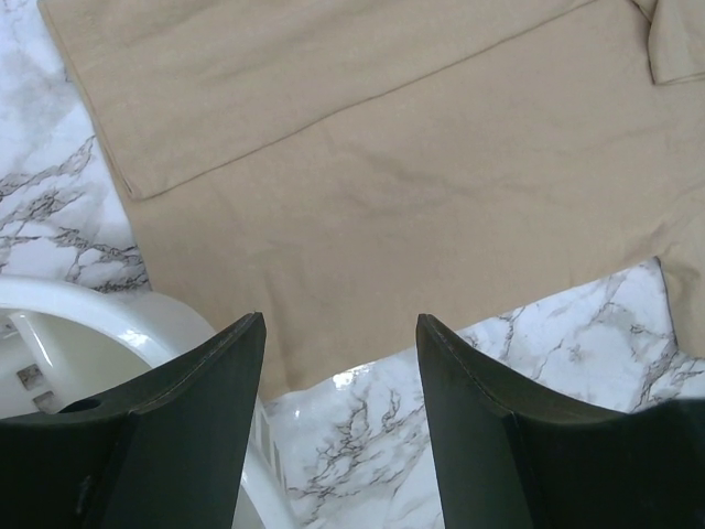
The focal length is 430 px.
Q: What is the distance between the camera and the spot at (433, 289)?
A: around 0.346 metres
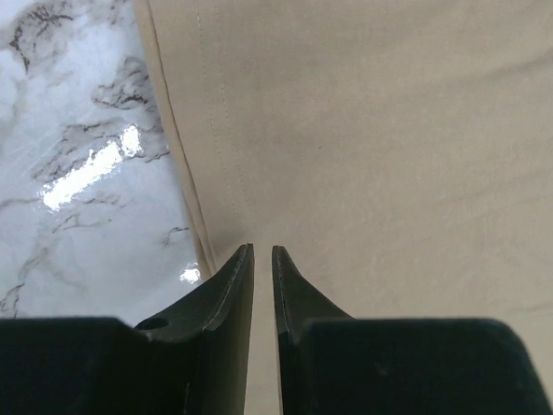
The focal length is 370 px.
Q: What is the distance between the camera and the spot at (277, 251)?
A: around 0.137 metres
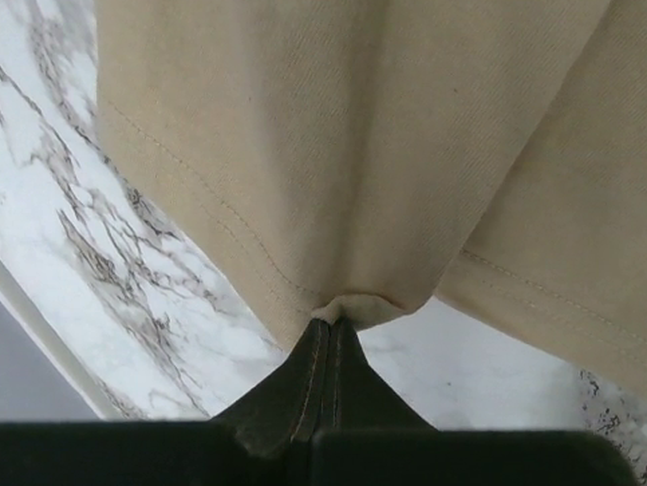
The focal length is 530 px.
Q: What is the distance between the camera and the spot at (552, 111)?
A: around 0.117 metres
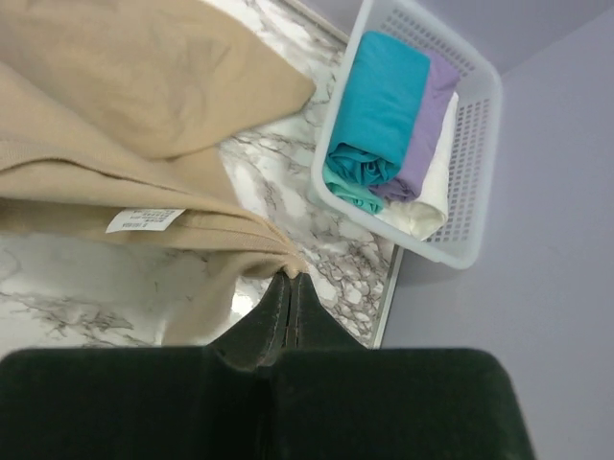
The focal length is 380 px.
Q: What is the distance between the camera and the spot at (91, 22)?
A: around 0.420 metres
